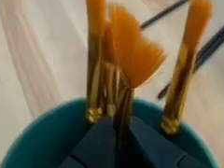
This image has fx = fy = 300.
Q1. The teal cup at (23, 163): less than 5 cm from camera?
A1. no

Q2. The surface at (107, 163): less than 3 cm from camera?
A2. no

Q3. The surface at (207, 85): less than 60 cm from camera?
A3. yes

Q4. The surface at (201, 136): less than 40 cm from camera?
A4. yes

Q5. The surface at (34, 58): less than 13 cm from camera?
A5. no

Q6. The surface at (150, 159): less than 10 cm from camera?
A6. yes

